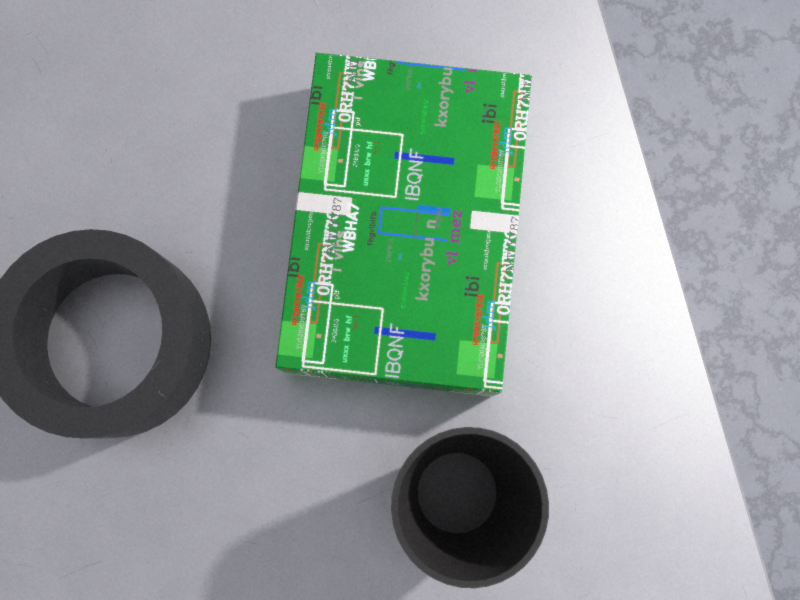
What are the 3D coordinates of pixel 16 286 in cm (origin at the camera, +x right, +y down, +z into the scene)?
(-19.6, -0.7, 48.3)

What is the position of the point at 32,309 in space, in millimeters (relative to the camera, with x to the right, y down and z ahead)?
(-194, 5, 499)

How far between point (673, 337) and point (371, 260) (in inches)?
6.99

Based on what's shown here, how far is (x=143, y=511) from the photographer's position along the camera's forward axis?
51.4 centimetres

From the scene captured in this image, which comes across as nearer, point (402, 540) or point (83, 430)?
point (402, 540)

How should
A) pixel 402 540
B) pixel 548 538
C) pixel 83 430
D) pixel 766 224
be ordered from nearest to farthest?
1. pixel 402 540
2. pixel 83 430
3. pixel 548 538
4. pixel 766 224

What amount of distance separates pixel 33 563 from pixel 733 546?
37.8 centimetres

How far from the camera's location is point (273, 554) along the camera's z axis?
511 mm

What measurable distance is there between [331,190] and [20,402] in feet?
0.621

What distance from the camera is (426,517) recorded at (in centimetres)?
51.0

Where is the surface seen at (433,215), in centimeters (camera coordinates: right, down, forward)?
(1.7, -4.3, 48.6)

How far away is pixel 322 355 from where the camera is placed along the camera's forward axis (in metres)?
0.476

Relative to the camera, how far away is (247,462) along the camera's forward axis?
0.518 m

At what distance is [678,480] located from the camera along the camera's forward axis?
0.516 meters

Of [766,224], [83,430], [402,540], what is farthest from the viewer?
[766,224]

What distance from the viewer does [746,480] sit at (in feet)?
4.373

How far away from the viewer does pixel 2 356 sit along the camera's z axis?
47.8cm

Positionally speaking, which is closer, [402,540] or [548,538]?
[402,540]

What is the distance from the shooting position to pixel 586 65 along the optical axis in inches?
21.63

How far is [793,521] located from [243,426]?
1.054m

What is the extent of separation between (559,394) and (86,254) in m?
0.263

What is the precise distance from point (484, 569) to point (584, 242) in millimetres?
200
